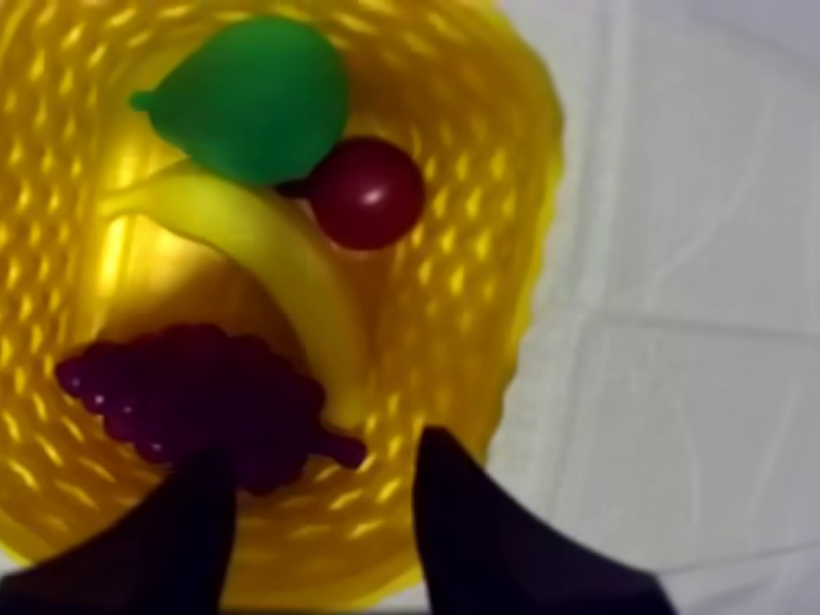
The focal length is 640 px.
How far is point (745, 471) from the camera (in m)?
0.343
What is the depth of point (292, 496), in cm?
24.5
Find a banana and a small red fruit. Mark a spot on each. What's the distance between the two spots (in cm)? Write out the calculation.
Banana: pixel (272, 246), depth ≈ 24.1 cm
Small red fruit: pixel (367, 193), depth ≈ 23.8 cm
Difference across the image ≈ 4.1 cm
Depth difference = 24.1 - 23.8 = 0.3 cm
Total distance = √(difference across the image² + depth difference²) = √(4.1² + 0.3²) = 4.1 cm
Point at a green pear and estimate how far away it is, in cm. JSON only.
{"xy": [247, 94], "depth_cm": 20.7}
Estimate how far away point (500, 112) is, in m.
0.206
